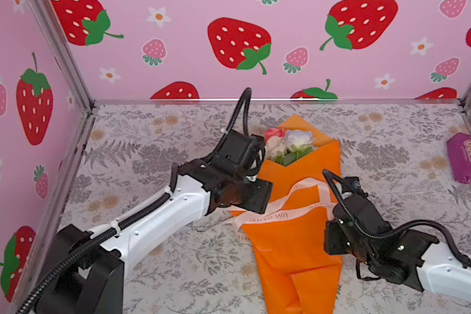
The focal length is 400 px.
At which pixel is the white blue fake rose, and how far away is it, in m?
(298, 138), 1.038 m
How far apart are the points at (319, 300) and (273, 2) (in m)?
0.720
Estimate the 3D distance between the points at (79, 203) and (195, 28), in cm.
54.8
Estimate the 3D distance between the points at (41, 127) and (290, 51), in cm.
69.5
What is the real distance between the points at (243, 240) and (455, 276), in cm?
50.3
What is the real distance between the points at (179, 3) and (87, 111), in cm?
48.1
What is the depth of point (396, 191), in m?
1.042
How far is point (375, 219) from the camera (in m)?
0.649
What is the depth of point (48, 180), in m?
1.057
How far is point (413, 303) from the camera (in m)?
0.860
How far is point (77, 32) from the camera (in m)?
1.083
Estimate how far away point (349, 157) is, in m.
1.109
